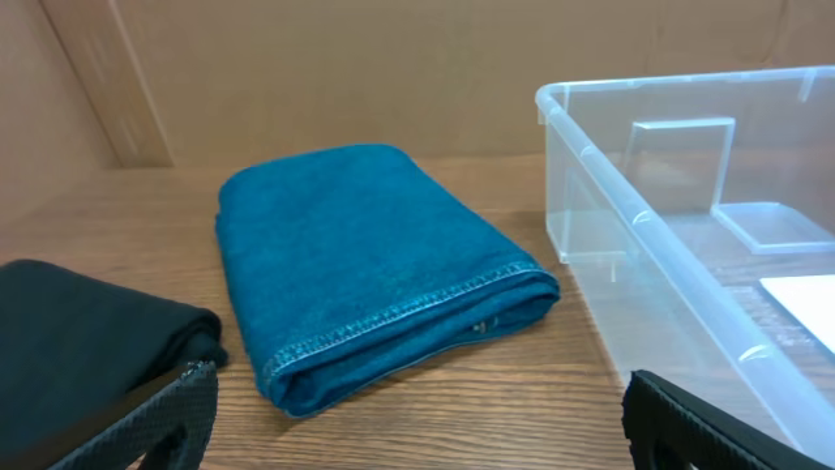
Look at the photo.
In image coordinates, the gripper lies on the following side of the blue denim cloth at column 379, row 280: right.
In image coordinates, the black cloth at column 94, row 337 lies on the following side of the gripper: left.
